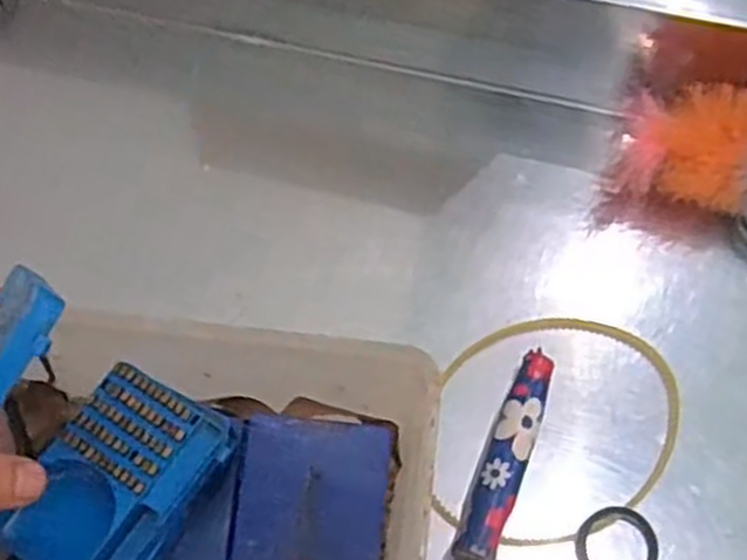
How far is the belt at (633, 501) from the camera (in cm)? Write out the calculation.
Edge pixels: (440, 390), (680, 390)
Real size ≈ 13.2 cm
Apparent size = 680 - 440 = 240 px
Focal length ≈ 900 px
Depth = focal length * real size / apparent size = 900 * 13.2 / 240 = 49.5 cm
